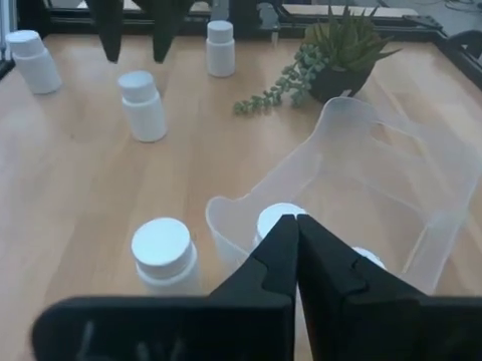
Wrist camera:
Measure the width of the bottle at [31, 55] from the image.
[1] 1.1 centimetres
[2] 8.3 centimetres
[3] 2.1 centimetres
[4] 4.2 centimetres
[4]
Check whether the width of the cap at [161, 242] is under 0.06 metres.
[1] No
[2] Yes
[2]
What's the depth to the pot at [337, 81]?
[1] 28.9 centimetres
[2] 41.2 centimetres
[2]
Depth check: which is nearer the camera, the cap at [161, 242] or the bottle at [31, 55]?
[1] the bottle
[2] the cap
[2]
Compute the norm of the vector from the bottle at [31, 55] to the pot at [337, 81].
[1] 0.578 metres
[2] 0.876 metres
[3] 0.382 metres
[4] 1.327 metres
[3]
